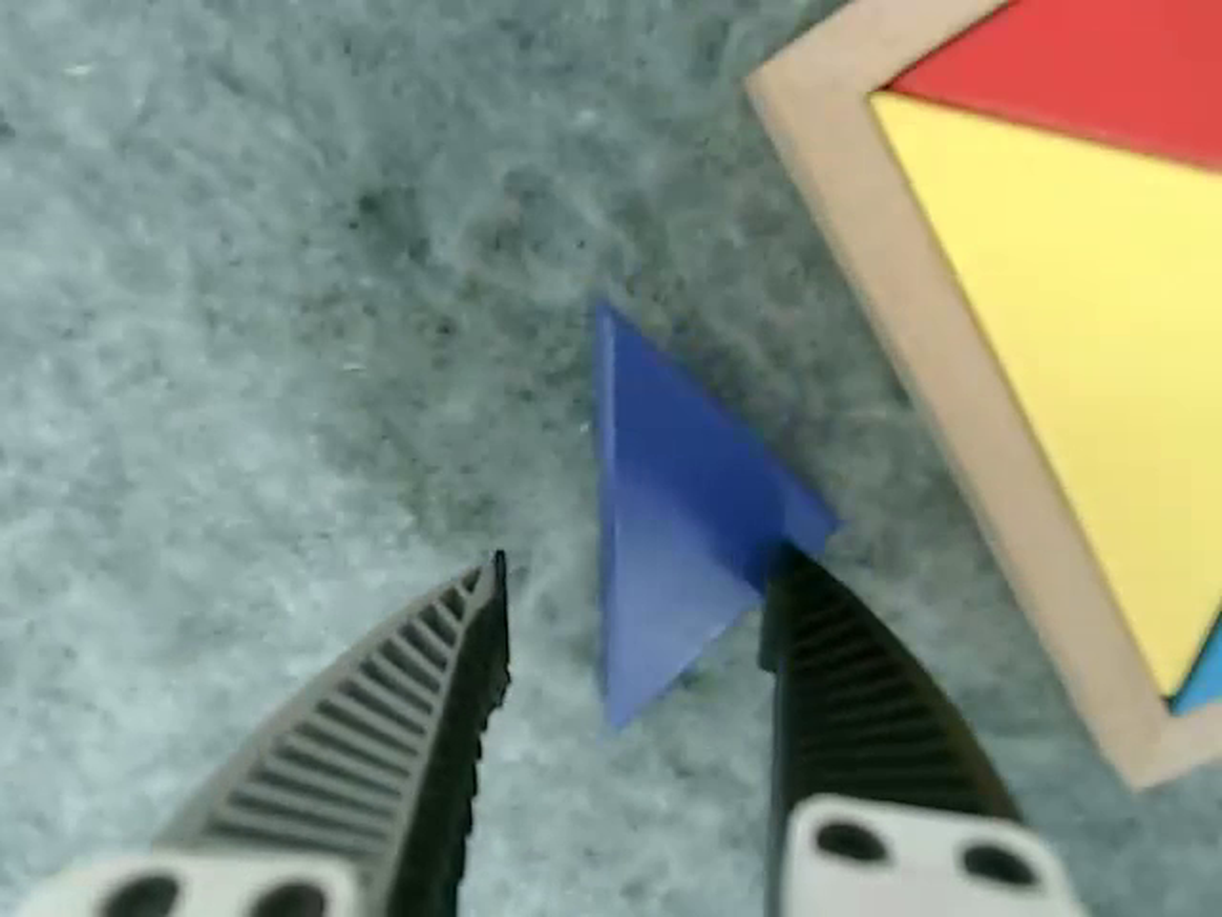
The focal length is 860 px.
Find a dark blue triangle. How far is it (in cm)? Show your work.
Location: (673, 512)
Edge pixels: (600, 514), (829, 508)
Apparent size = sqrt((829 - 600)^2 + (514 - 508)^2) = 229 px
Real size ≈ 3.3 cm
Distance from the camera = focal length * real size / apparent size = 860 * 3.3 / 229 = 12.4 cm
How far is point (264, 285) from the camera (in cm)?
11.8
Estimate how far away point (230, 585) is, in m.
0.132
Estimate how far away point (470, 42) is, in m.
0.108
